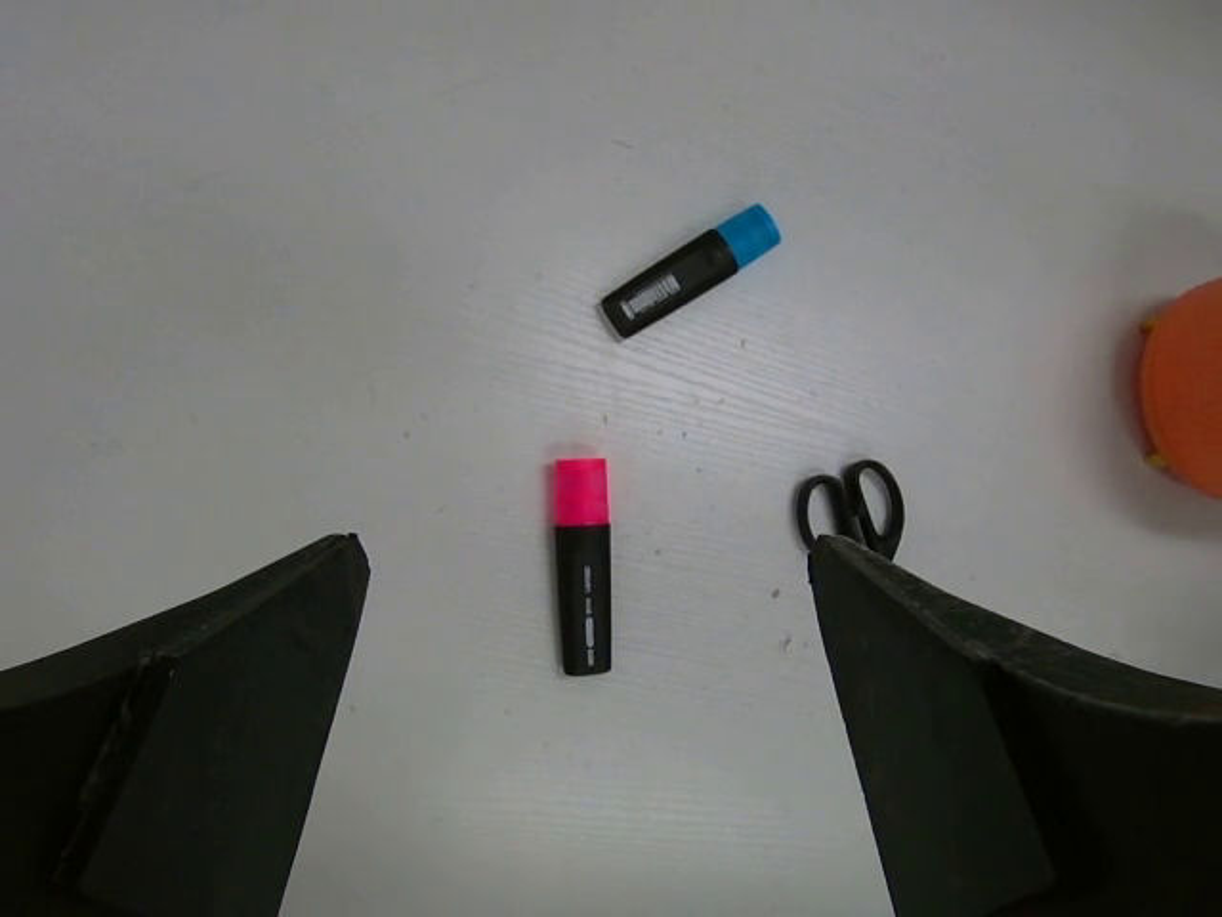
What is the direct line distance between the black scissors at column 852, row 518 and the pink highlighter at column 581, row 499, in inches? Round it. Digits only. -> 6
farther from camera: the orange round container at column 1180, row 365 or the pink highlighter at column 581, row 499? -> orange round container
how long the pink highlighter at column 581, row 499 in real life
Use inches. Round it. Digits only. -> 4
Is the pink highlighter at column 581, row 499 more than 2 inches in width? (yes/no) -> No.
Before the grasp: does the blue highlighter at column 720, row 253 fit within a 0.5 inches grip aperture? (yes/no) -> No.
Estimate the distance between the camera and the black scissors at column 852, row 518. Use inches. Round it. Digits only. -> 16
